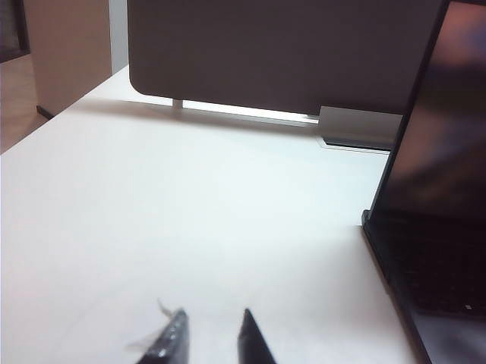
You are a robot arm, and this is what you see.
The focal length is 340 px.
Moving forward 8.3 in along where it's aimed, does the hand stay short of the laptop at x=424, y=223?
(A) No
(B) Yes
(B) Yes
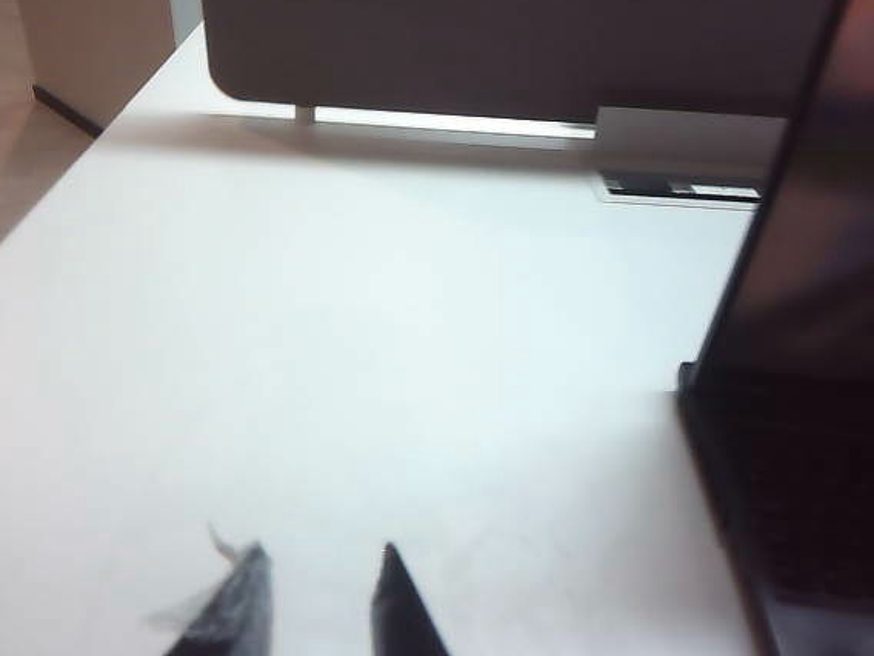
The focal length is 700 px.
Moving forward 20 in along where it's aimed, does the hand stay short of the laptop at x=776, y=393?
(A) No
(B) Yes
(A) No
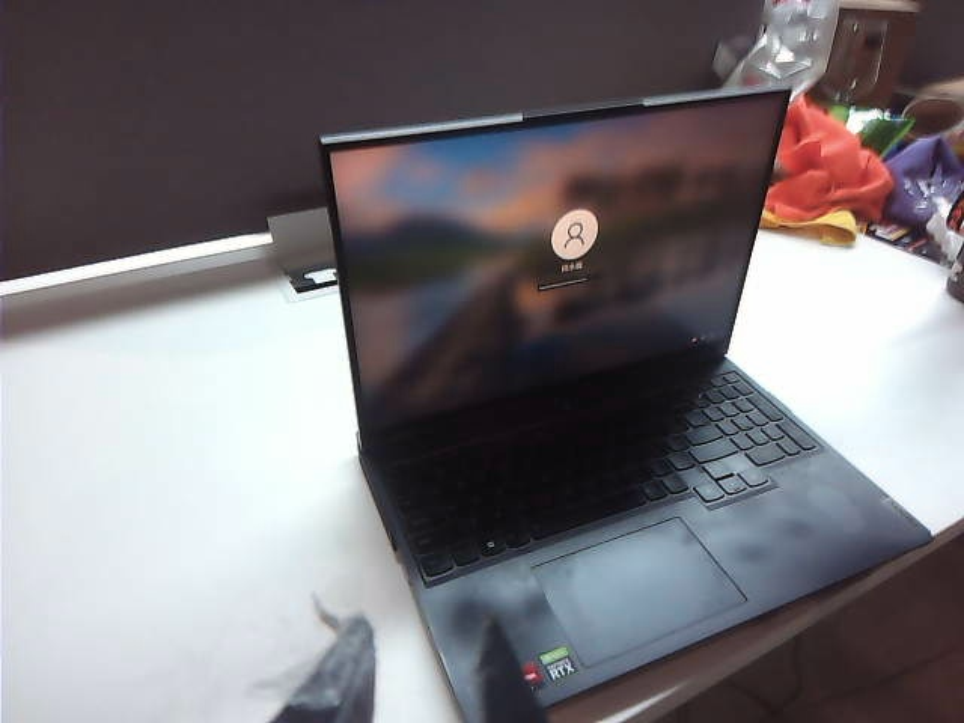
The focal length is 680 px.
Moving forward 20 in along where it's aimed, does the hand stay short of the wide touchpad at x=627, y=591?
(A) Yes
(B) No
(B) No
